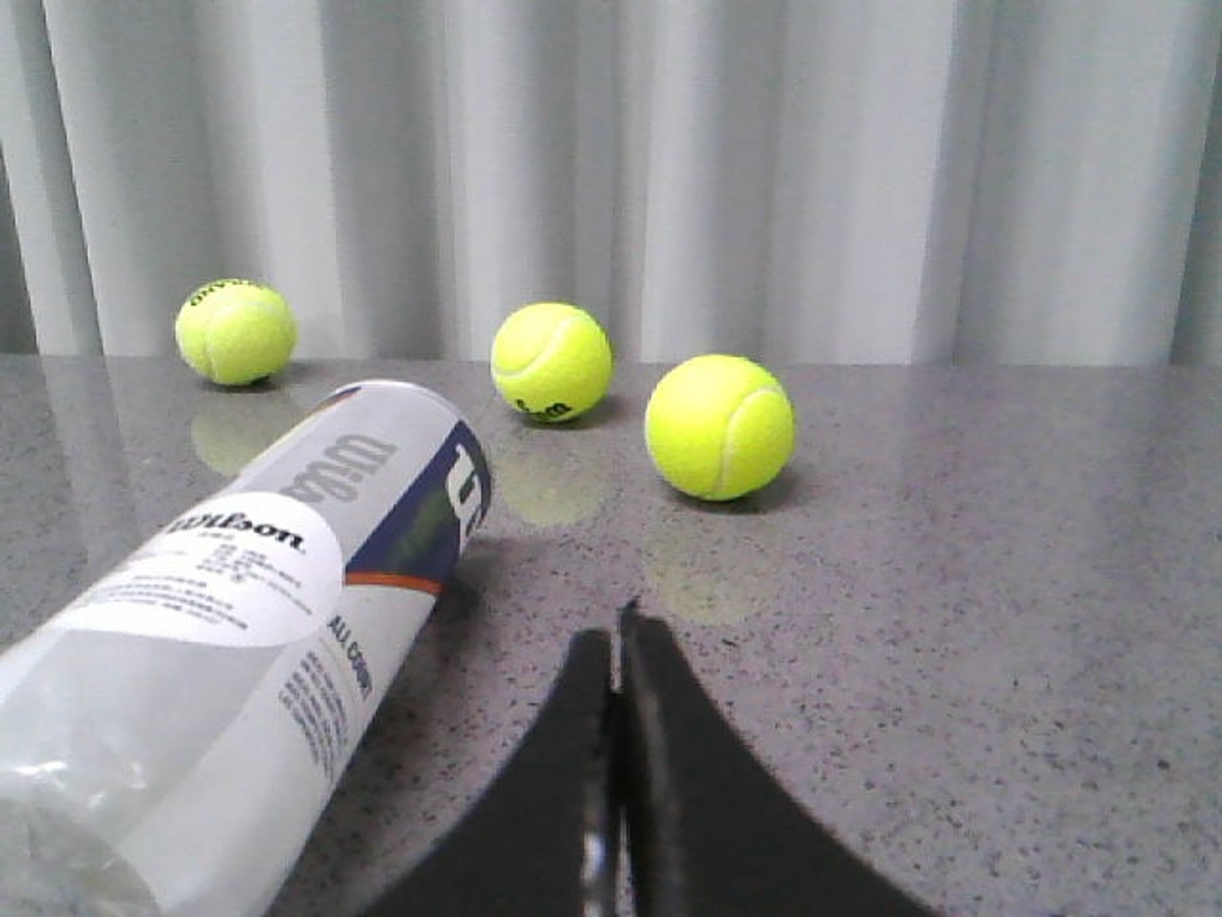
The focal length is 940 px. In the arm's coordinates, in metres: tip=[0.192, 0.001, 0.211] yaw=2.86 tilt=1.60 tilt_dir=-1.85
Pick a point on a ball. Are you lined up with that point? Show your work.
Ball: at (718, 415)
Where the gripper would land if it went straight down: below the image
Error right in the image: about 0.042 m
Error up in the image: about 0.285 m
Image right, in the arm's axes = (cos(yaw), sin(yaw)) = (cos(2.86), sin(2.86)) = (-0.961, 0.278)
Image up, in the arm's axes = (-sin(yaw), cos(yaw)) = (-0.278, -0.961)
Move = error right * image right + error up * image up = 0.042 * (-0.961, 0.278) + 0.285 * (-0.278, -0.961) = (-0.120, -0.262) m
New position = tip + move = (0.192, 0.001) + (-0.120, -0.262) = (0.072, -0.261) m
Length of the move = sqrt((-0.120)^2 + (-0.262)^2) = 0.288 m
Lined up (within 0.02 m)? 0.288 >= 0.02, so no
